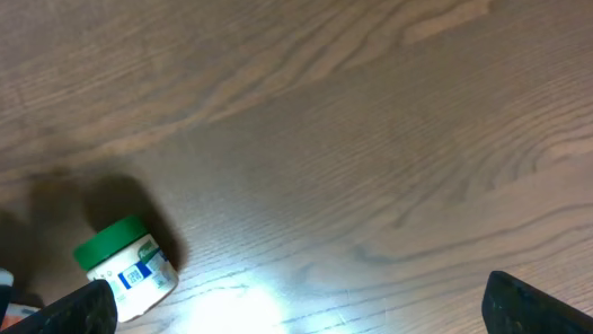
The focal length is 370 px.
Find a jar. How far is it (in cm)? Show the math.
Position in the image: (121, 256)
Endpoints: (102, 231), (153, 305)
Size in the image = √((153 - 102)² + (305 - 231)²) = 90 px
Real size ≈ 8.0 cm
Distance = focal length × real size / size in the image = 370 × 8.0 / 90 = 32.9 cm
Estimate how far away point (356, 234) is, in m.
0.40
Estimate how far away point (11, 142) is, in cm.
37.9
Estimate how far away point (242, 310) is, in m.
0.40
